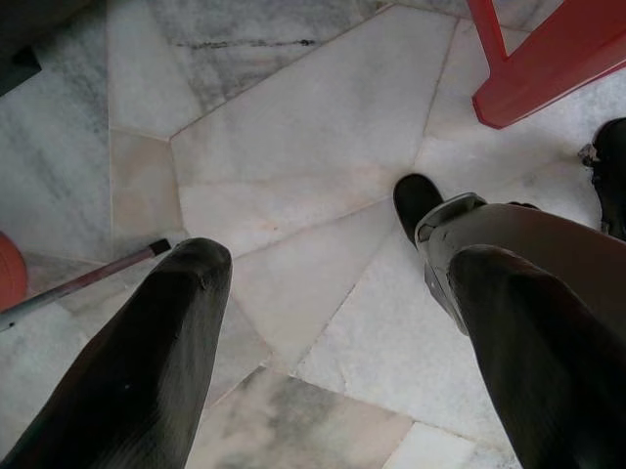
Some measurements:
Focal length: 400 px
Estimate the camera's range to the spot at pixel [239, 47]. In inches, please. 23.8 inches
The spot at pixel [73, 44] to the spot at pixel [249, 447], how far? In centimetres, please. 77.9 centimetres
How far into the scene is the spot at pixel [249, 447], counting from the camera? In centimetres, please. 75.5 centimetres
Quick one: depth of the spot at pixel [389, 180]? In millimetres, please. 612 millimetres
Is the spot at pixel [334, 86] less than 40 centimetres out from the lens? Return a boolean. false
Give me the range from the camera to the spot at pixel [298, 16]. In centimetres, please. 58.2 centimetres
